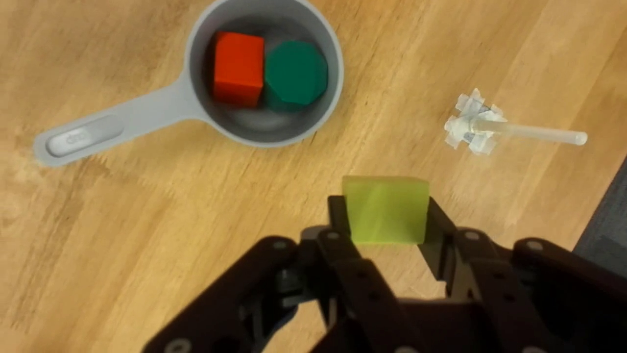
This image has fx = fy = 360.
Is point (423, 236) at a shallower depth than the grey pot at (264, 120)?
yep

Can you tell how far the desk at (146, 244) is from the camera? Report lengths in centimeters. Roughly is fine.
roughly 26cm

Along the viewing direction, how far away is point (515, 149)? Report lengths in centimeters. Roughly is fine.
roughly 30cm

